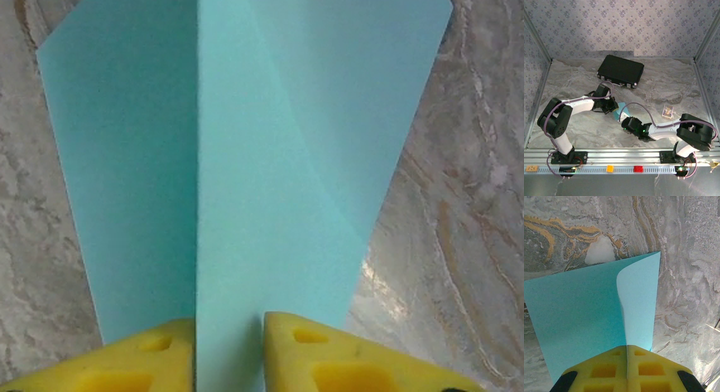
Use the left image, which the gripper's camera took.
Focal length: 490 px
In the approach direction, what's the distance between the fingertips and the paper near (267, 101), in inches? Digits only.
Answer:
1.4
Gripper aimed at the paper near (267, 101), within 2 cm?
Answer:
no
